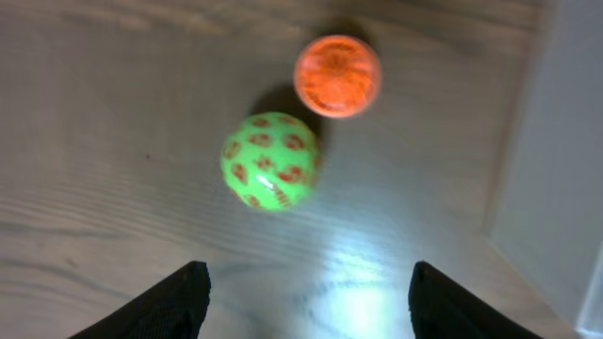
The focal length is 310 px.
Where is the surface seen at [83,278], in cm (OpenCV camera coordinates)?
(-21.7, 10.6, 29.7)

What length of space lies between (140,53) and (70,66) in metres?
0.065

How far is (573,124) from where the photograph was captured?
0.205 metres

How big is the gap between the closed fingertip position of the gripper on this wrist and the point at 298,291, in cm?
18.4

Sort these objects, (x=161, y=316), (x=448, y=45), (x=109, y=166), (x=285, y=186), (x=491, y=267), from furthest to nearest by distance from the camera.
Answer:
1. (x=109, y=166)
2. (x=491, y=267)
3. (x=448, y=45)
4. (x=285, y=186)
5. (x=161, y=316)

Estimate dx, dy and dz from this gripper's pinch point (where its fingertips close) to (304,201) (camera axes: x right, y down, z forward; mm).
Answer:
(2, -9, 150)

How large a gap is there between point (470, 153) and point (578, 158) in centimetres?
7.1

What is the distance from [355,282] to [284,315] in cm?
7.4

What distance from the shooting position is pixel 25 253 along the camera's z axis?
300 millimetres

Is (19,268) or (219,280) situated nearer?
(219,280)

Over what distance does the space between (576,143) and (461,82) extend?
8.9 centimetres

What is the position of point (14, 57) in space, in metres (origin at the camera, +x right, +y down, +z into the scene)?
(-0.242, -0.094, 0.253)

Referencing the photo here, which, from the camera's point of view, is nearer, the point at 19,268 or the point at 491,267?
the point at 491,267

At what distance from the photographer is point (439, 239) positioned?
0.777 feet

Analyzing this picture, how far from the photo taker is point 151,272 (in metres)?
0.283

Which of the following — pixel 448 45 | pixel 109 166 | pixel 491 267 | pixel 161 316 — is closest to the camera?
pixel 161 316

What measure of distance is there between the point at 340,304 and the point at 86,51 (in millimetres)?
296

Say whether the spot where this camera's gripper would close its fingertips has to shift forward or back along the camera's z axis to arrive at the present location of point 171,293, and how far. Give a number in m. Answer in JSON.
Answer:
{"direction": "back", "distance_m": 0.022}

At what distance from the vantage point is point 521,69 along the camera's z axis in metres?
0.202

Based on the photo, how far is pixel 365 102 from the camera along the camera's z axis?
199 millimetres

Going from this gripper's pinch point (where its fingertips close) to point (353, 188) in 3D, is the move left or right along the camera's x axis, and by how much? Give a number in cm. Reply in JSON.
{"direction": "right", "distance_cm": 3.9}

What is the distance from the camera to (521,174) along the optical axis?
217 millimetres

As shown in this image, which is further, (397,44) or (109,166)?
(109,166)

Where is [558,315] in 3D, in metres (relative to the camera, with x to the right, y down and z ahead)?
(0.199, 0.114, 0.237)

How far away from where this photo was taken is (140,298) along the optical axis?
0.225ft

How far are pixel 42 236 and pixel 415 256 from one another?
0.344 m

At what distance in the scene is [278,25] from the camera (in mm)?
218
